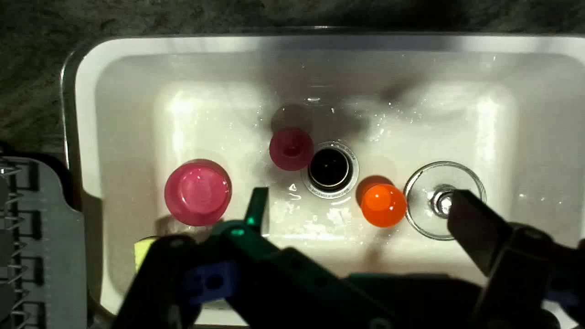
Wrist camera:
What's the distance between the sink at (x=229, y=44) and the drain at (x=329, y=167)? 30.4 cm
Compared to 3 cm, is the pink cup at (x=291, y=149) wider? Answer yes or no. yes
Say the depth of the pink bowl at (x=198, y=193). 66.4 cm
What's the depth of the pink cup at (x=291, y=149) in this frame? 57.0 cm
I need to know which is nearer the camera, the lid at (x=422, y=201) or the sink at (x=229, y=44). the sink
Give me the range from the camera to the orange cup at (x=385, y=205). 56.8 cm
